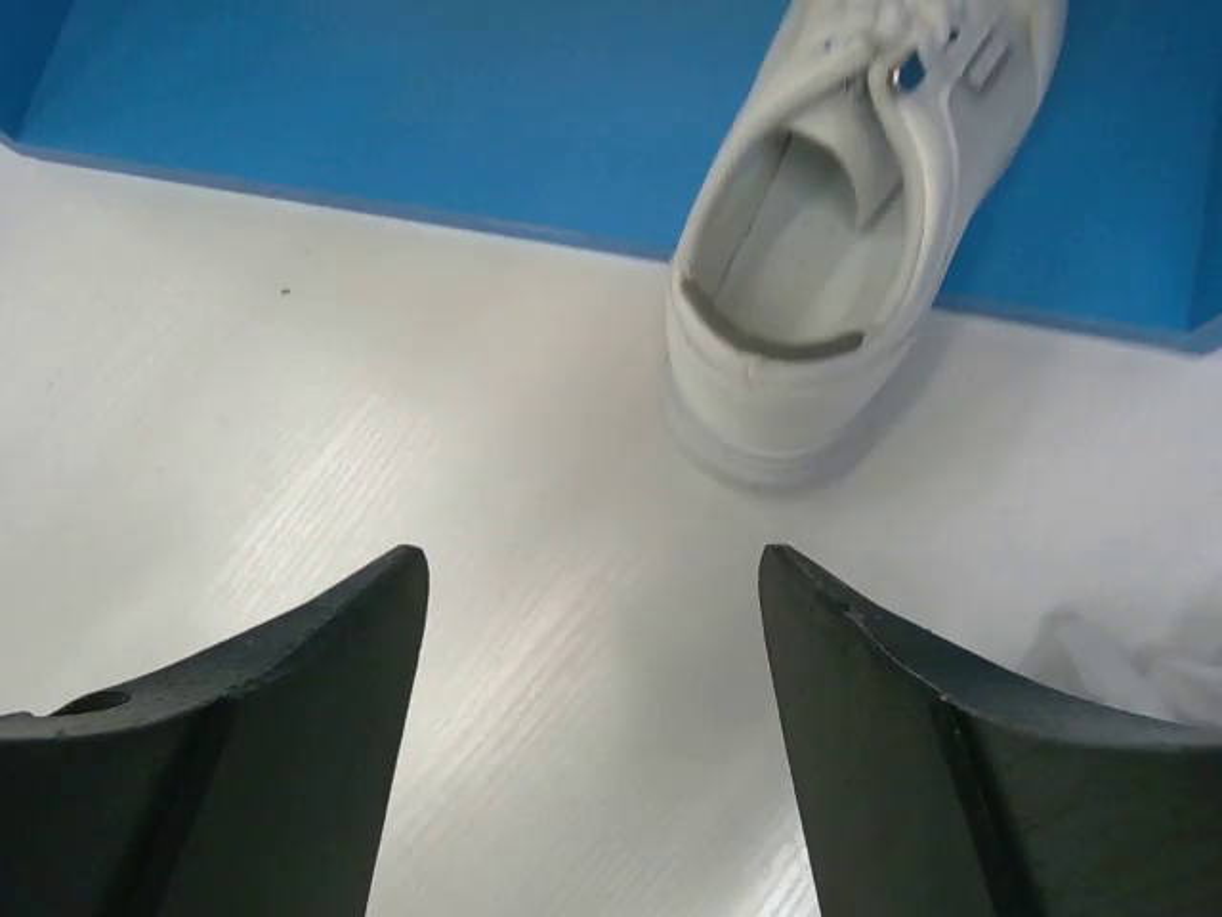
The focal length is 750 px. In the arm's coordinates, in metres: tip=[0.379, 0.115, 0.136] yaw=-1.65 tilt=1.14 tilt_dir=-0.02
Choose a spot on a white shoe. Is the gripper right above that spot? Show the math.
White shoe: at (888, 109)
Going straight down, the gripper lands at: (640, 609)
Gap right in the image ~ 0.075 m
Gap up in the image ~ 0.126 m
Image right, in the arm's axes = (cos(yaw), sin(yaw)) = (cos(-1.65), sin(-1.65)) = (-0.079, -0.997)
Image up, in the arm's axes = (-sin(yaw), cos(yaw)) = (0.997, -0.079)
Move = gap right * image right + gap up * image up = 0.075 * (-0.079, -0.997) + 0.126 * (0.997, -0.079) = (0.120, -0.085) m
New position = tip + move = (0.379, 0.115) + (0.120, -0.085) = (0.499, 0.030) m
Distance to move = sqrt(0.120**2 + (-0.085)**2) = 0.147 m
Lined up (within 0.02 m)? 0.147 >= 0.02, so no
